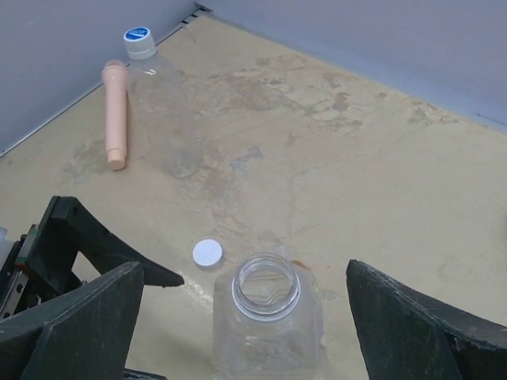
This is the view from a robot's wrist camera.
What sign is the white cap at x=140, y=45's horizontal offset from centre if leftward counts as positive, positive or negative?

positive

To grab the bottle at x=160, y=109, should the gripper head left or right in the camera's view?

left

